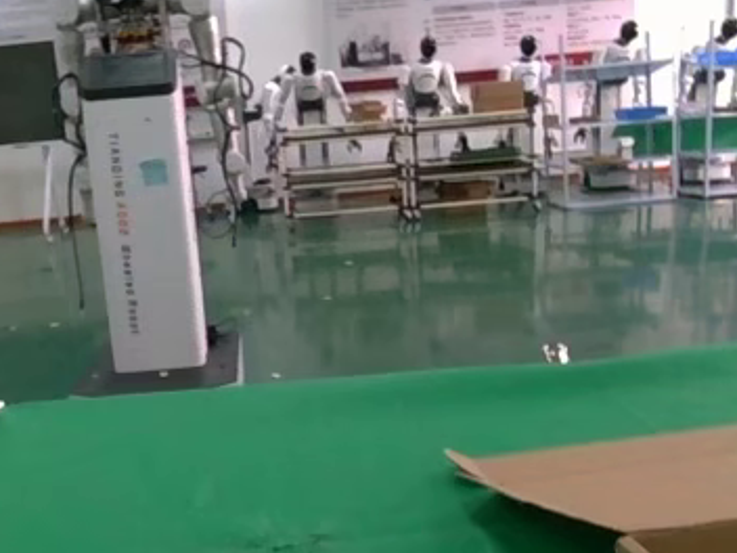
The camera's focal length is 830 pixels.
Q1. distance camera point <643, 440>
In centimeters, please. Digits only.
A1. 73.1

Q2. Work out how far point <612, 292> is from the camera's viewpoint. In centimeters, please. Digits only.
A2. 400.4

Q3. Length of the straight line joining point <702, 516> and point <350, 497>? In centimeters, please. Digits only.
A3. 25.1

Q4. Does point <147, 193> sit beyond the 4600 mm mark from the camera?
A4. No

